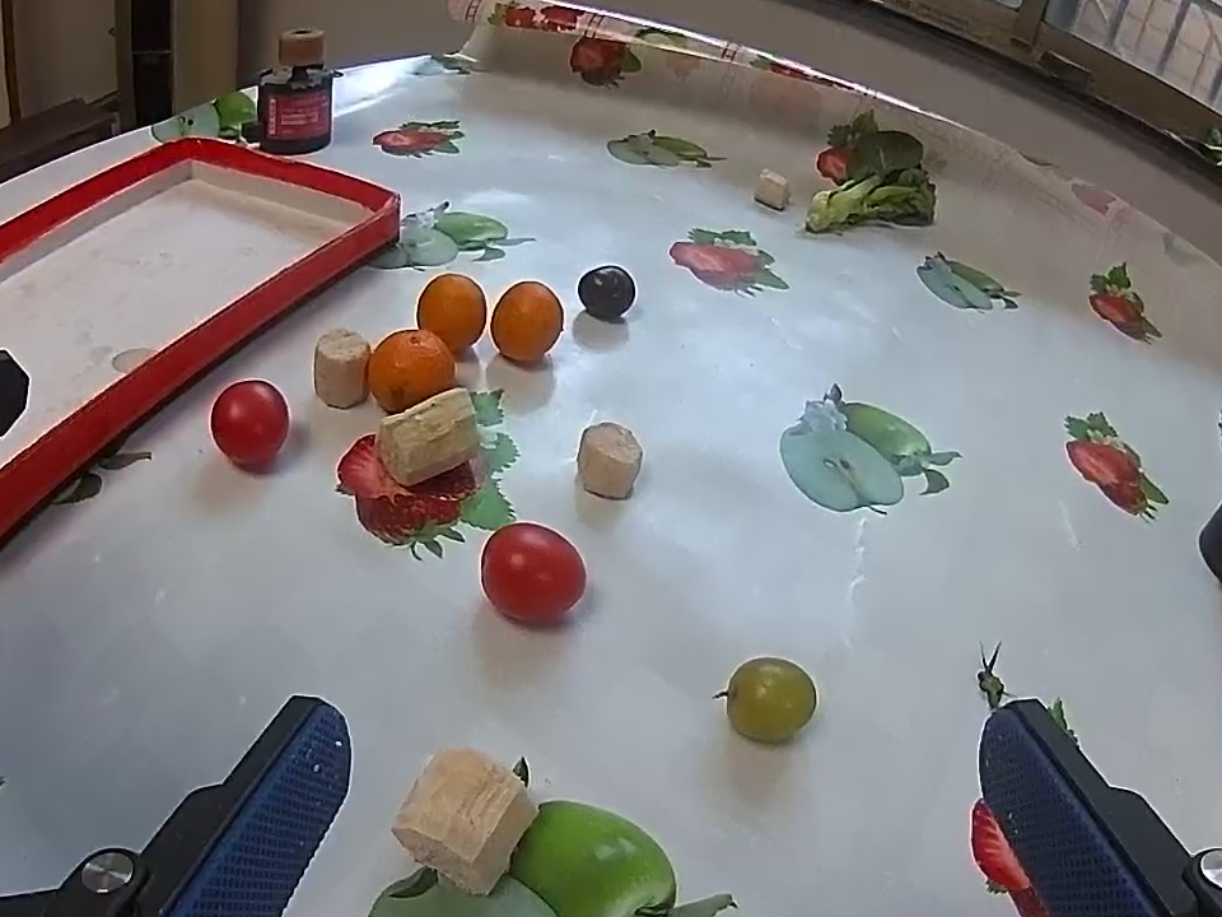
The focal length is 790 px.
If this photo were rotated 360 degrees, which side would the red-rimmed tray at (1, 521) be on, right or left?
left
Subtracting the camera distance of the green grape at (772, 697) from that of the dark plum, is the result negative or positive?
positive
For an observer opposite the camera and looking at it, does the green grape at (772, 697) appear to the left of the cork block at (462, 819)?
yes
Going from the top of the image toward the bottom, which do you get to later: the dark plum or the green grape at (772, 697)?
the green grape
